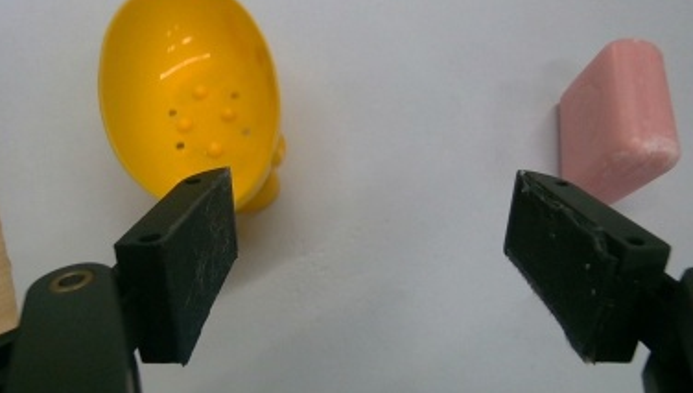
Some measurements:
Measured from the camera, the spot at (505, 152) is 9 in away.
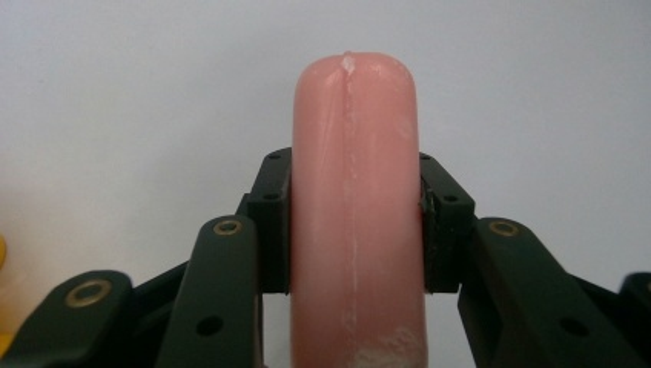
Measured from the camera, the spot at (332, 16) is 8 in away.
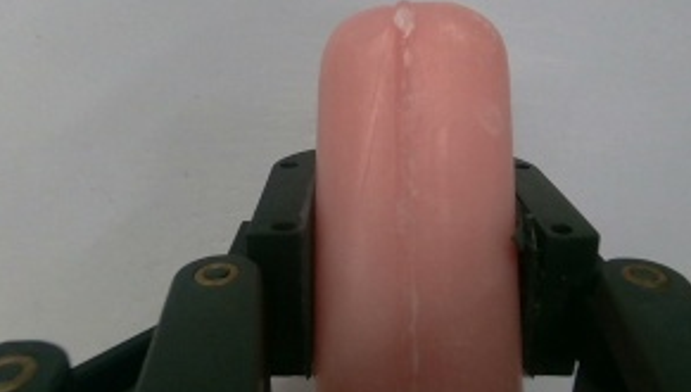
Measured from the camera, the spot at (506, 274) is 3 in away.
